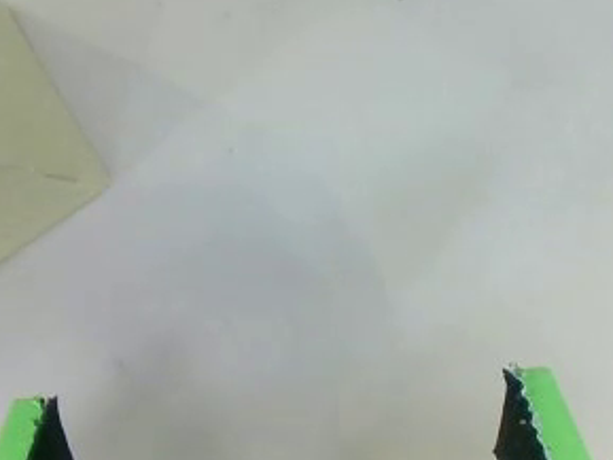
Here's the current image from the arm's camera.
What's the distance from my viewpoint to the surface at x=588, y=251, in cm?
About 23.5 cm.
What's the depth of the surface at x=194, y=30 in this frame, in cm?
The camera is 24.7 cm from the surface at x=194, y=30.
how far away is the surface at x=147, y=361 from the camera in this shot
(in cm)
Approximately 24.5 cm.
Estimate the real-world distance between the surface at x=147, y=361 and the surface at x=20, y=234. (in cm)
It comes to 5.8 cm.
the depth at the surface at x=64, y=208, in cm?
It's roughly 23.6 cm from the lens.
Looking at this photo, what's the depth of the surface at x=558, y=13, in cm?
23.8 cm, roughly.
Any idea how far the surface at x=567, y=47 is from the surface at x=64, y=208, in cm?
~17.0 cm
